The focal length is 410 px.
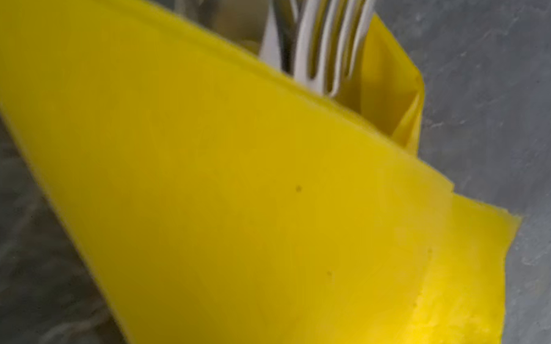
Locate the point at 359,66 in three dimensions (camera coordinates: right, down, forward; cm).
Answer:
(1.7, -1.9, 8.7)

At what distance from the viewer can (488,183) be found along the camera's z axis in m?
0.148

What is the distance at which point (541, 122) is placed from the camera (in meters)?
0.167

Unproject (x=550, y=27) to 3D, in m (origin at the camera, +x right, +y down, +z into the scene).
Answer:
(0.099, -0.047, 0.155)

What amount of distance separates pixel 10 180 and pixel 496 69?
0.446 ft

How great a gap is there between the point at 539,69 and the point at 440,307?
0.101m

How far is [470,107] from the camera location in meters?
0.130

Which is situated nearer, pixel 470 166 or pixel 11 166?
pixel 11 166

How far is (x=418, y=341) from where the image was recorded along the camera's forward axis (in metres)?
0.099

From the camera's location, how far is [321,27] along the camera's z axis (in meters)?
0.079

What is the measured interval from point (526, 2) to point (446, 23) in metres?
0.046

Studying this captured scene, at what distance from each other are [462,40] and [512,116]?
1.80 inches

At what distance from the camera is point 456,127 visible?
12.7cm

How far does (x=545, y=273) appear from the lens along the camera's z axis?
210 mm

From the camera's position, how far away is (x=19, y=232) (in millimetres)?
59

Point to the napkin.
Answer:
[261,255]

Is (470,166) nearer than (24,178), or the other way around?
(24,178)
